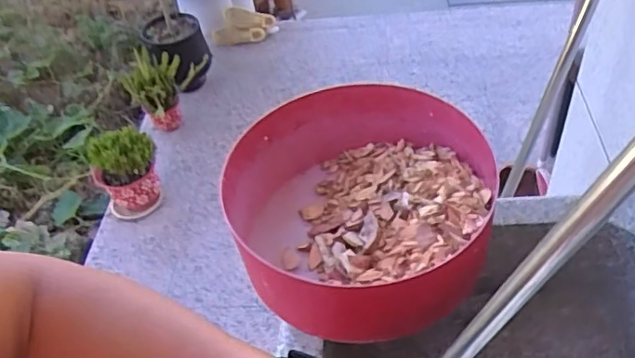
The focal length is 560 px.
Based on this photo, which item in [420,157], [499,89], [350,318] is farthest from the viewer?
[499,89]

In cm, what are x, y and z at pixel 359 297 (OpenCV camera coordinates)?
(4.6, 12.8, 59.9)

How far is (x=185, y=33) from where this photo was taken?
6.837 feet

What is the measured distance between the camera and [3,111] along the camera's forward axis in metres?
2.350

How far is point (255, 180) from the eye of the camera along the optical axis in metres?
0.810

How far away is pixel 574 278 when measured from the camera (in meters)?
0.848

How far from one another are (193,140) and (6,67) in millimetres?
1072

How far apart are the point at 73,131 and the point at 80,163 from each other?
151mm

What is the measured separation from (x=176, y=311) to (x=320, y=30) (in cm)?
226.0

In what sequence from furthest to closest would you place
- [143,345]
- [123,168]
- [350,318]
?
[123,168], [350,318], [143,345]

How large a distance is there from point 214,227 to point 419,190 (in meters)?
1.155

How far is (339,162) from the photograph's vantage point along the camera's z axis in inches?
34.78

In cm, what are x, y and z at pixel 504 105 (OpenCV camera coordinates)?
(69.6, -27.3, 206.2)

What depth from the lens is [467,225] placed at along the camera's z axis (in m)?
0.677

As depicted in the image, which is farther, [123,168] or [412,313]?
[123,168]

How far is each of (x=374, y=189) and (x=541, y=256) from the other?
427 mm

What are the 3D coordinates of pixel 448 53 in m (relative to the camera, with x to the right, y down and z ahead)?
(0.532, -0.505, 2.269)

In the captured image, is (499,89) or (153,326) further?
(499,89)

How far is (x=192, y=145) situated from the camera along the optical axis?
205.8 centimetres

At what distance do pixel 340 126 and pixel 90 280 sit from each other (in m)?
0.564

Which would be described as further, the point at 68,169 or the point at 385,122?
the point at 68,169

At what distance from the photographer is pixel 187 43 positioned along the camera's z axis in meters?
2.023

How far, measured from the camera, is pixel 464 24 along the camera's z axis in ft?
8.082
